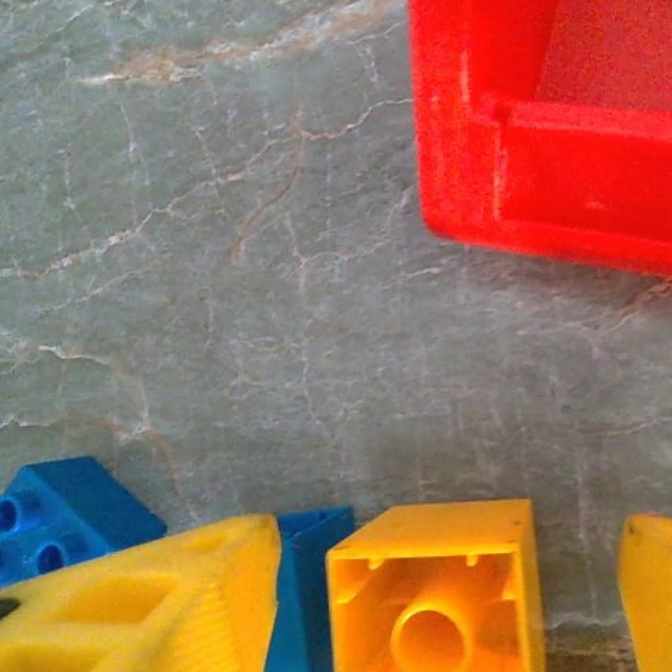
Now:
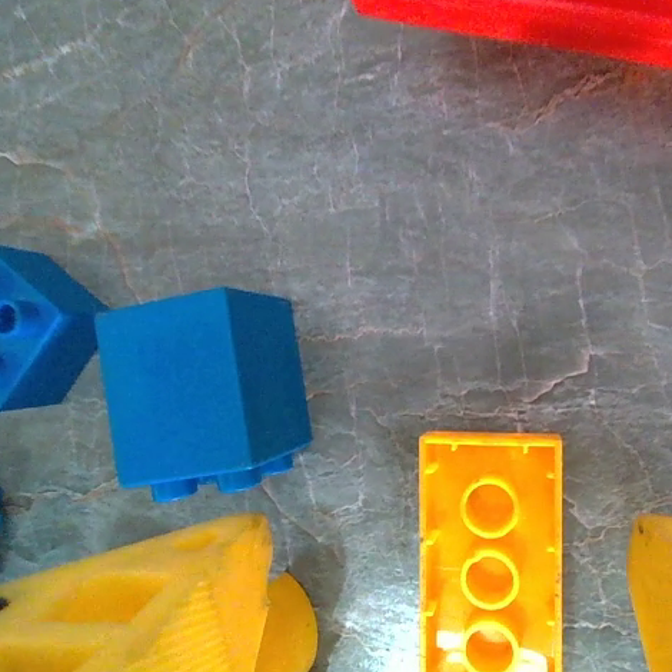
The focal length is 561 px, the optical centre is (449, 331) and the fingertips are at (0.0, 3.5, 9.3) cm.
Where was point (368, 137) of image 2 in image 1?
[435, 337]
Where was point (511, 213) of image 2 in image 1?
[599, 423]
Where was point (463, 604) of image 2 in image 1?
out of view
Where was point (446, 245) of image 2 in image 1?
[528, 457]
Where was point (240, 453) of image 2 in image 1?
out of view
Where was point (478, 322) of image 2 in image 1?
[568, 545]
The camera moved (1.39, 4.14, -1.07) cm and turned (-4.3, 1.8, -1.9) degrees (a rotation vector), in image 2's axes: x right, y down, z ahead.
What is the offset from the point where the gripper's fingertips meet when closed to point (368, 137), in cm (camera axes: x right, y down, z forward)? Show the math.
Match in image 1: (435, 337)
Lens distortion: small
Without the rotation = (435, 337) rotated by (4.3, -1.8, 1.9) degrees = (418, 294)
Parallax in y = 294 - 137 = 157 px
Pixels from centre = 294 - 331 = -37 px
Depth = (focal length · move down - pixels from centre · move ahead) / parallax = (561 · 4.14 - (-37) · (-1.07)) / 157 = (2322.54 - 39.59) / 157 = 2282.95 / 157 = 14.5 cm
Right of the camera = (x - centre x) · depth / focal length = (368 - 449) · 14.5 / 561 = -2.1 cm
Down from the camera = (y - centre y) · depth / focal length = (137 - 331) · 14.5 / 561 = -5.0 cm
From the fingertips = (right, down, depth) - fingertips = (-2.1, -5.0, 14.5) - (0.0, 3.5, 9.3) = (-2.1, -8.5, 5.2) cm
If I closed now, would that point be between the fingertips? no
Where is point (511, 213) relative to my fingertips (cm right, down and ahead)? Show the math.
Match in image 1: (599, 423)
Lens distortion: small
Without the rotation = (599, 423) rotated by (4.3, -1.8, 1.9) degrees = (577, 384)
Parallax in y = 384 - 213 = 171 px
Pixels from centre = 384 - 331 = 53 px
Depth = (focal length · move down - pixels from centre · move ahead) / parallax = (561 · 4.14 - 53 · (-1.07)) / 171 = (2322.54 - (-56.71)) / 171 = 2379.25 / 171 = 13.9 cm
Right of the camera = (x - centre x) · depth / focal length = (511 - 449) · 13.9 / 561 = 1.5 cm
Down from the camera = (y - centre y) · depth / focal length = (213 - 331) · 13.9 / 561 = -2.9 cm
From the fingertips = (right, down, depth) - fingertips = (1.5, -2.9, 13.9) - (0.0, 3.5, 9.3) = (1.5, -6.4, 4.6) cm
If I closed now, would that point be between the fingertips? no
